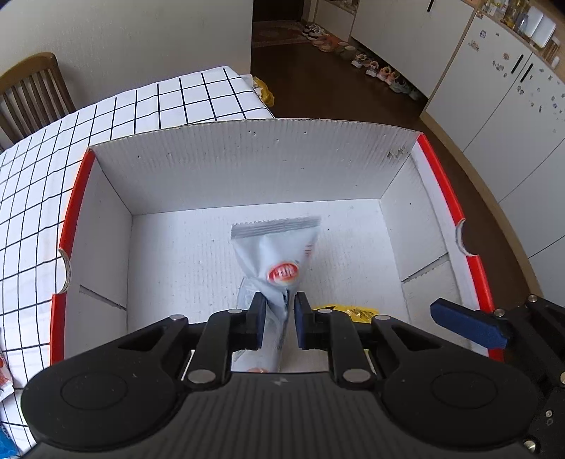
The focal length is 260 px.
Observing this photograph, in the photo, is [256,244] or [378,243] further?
[378,243]

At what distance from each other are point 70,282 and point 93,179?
0.081 metres

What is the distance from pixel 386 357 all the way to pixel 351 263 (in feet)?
0.576

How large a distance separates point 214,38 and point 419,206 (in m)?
1.068

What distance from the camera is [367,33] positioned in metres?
1.562

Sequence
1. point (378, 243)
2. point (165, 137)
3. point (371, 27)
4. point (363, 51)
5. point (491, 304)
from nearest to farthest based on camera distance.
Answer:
point (491, 304) < point (165, 137) < point (378, 243) < point (371, 27) < point (363, 51)

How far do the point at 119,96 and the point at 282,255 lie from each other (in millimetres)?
407

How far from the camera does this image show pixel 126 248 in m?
0.220

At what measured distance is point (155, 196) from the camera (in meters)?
0.220

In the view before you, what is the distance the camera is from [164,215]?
0.805 feet

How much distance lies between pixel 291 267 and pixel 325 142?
111 mm

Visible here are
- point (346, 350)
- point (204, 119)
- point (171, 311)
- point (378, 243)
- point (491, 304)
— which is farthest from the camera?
point (204, 119)

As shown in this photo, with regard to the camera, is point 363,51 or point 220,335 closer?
point 220,335

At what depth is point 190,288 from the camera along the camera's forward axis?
22.0 cm

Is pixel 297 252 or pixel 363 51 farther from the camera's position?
pixel 363 51

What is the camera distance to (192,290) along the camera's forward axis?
0.219m

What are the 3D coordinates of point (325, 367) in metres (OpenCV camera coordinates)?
(0.038, 0.111, 0.201)

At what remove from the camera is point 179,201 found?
234 mm

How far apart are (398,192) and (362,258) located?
7.3 cm

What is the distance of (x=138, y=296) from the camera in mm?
210

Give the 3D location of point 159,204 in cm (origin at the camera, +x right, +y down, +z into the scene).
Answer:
(-11.5, -2.9, 23.2)

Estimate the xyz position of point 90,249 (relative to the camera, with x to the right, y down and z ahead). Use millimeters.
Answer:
(-136, 11, 153)

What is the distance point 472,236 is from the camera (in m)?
1.143
